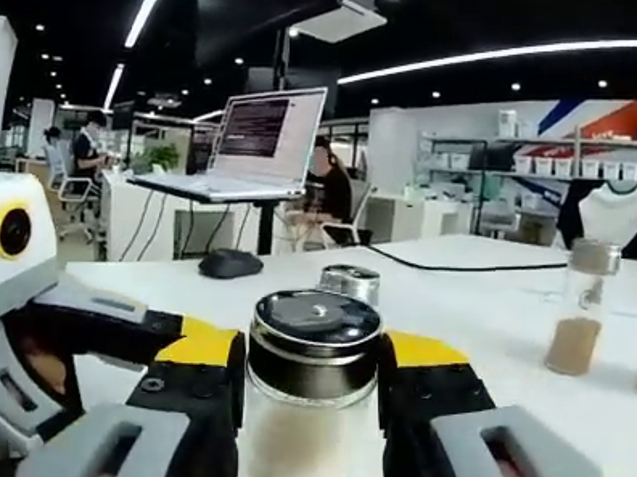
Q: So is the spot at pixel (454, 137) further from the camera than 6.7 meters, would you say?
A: no
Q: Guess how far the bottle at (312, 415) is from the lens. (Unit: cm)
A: 10.1 centimeters
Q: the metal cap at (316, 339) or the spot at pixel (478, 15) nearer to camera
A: the metal cap at (316, 339)
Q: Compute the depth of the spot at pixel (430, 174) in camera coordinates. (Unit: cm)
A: 526.6 centimeters
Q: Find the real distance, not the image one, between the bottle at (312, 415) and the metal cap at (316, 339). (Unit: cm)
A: 2.9 centimeters
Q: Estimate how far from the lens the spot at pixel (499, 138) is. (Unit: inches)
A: 178.3 inches
